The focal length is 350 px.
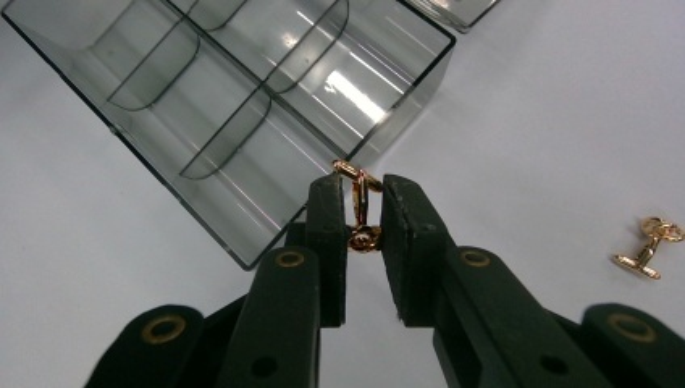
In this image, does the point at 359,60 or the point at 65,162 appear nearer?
the point at 359,60

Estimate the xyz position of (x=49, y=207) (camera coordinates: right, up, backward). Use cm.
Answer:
(-17.3, -0.8, -20.6)

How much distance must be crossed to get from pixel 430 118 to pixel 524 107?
0.148ft

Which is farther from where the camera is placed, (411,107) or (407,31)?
(407,31)

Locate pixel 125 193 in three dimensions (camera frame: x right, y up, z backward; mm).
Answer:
(-123, 0, -199)

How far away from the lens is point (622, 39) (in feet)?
0.554

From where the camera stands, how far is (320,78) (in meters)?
0.187

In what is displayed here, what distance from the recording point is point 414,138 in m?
0.178

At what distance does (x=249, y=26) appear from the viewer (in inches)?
7.79

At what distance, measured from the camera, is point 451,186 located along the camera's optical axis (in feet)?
0.562

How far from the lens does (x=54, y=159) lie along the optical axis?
0.687 feet

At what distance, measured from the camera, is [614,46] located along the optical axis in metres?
0.169

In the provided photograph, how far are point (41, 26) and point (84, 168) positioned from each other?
3.96 inches

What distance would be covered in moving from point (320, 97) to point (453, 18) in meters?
0.081

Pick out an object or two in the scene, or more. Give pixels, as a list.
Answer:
- clear smoky plastic compartment box (243, 89)
- small gold cufflink (361, 201)

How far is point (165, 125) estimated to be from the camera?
0.197 meters

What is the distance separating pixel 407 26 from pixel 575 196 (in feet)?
0.389

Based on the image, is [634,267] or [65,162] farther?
[65,162]
